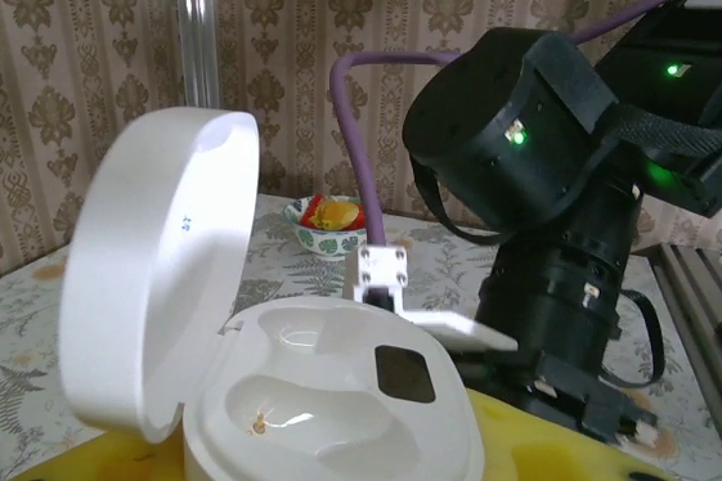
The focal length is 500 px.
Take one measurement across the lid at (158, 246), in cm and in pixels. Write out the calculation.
Real size ~ 3.8 cm
Opposite edges: (114, 427), (193, 109)
Apparent size = sqrt((193 - 114)**2 + (427 - 109)**2) = 328 px
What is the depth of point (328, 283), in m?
0.573
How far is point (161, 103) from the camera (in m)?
0.795
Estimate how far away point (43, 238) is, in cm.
63.4
